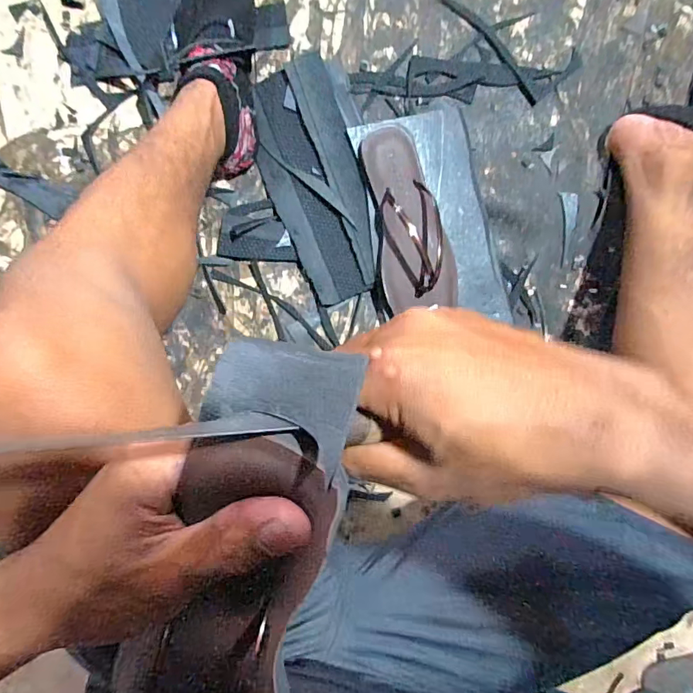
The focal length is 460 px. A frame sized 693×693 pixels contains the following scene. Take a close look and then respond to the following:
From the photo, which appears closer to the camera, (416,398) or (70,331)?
(416,398)

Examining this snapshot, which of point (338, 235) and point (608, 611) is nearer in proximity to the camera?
point (608, 611)

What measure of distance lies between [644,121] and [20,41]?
0.721 m

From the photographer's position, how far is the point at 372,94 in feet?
1.782

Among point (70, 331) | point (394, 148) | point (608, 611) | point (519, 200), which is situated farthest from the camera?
point (519, 200)

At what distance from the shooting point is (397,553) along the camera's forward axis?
423mm

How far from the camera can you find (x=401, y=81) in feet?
1.785

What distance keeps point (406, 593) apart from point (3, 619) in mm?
322

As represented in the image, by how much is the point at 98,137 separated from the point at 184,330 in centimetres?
24.9

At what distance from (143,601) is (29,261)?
0.177 m

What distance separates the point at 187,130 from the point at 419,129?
0.906 feet

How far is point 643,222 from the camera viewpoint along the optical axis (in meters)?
0.501

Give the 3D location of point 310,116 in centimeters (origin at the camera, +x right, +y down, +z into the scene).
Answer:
(-4.3, -27.0, 52.2)

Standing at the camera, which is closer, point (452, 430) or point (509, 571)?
point (452, 430)

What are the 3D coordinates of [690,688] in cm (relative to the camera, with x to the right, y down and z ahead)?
(42.8, 42.6, 61.7)

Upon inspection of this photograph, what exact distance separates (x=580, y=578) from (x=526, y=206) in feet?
1.326

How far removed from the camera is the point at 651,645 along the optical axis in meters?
0.626

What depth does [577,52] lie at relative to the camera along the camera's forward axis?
1.833ft

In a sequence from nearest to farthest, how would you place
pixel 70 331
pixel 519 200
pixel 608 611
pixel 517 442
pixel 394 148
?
pixel 517 442 < pixel 70 331 < pixel 608 611 < pixel 394 148 < pixel 519 200

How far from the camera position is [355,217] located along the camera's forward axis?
0.535 meters

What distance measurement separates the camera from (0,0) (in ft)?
1.584

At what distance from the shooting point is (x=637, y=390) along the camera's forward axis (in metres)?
0.175

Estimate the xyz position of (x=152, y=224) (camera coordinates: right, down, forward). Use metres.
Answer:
(-0.136, -0.085, 0.307)
